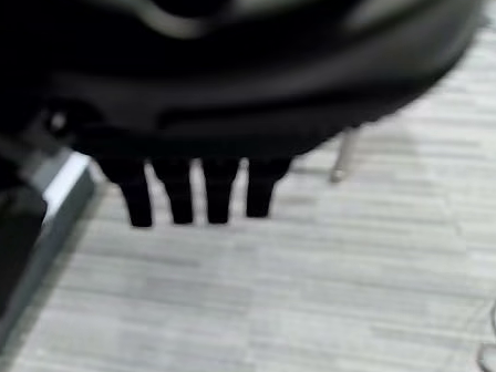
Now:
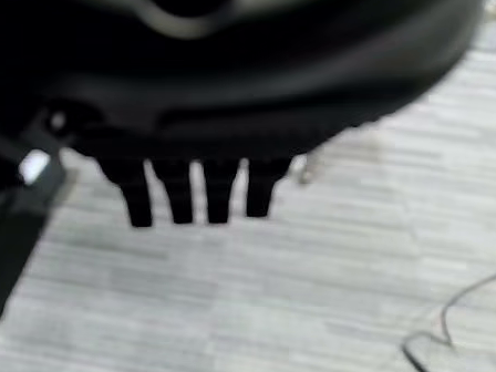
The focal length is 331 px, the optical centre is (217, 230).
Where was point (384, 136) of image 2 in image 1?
[417, 128]
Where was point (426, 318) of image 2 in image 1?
[479, 317]
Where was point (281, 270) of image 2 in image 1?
[318, 272]
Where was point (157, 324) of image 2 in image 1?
[195, 333]
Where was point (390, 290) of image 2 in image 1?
[437, 289]
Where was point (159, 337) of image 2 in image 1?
[198, 345]
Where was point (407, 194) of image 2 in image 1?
[448, 186]
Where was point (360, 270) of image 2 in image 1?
[403, 269]
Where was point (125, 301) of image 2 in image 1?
[161, 310]
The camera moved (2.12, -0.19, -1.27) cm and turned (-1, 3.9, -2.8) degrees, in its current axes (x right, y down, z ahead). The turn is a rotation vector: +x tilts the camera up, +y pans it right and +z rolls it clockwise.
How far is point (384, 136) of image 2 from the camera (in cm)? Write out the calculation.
In image 1: (417, 128)
Lens distortion: small
Without the rotation = (417, 128) rotated by (1, -3.9, 2.8) degrees = (393, 135)
Shift in x = 393 - 384 = 9 px, too small to triangulate
Depth by eye ≈ 102.7 cm
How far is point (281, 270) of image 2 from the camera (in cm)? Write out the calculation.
In image 1: (318, 272)
Lens distortion: small
Without the rotation = (318, 272) rotated by (1, -3.9, 2.8) degrees = (292, 270)
Shift in x = 292 - 281 = 11 px
Pixels from centre = 292 - 217 = 75 px
Depth = (focal length * move right - pixels from centre * move ahead) / shift = (331 * 2.12 - 75 * (-1.27)) / 11 = (701.72 - (-95.25)) / 11 = 796.97 / 11 = 72.5 cm
